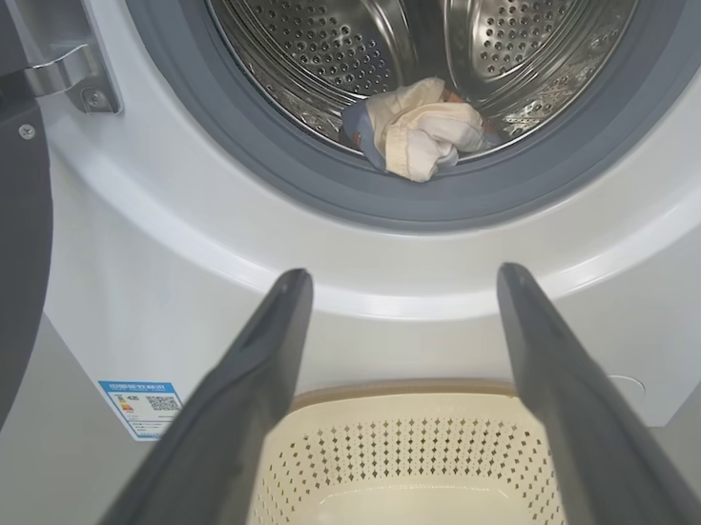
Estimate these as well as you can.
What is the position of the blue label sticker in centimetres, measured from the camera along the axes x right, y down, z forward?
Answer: [-25.3, 19.1, 42.2]
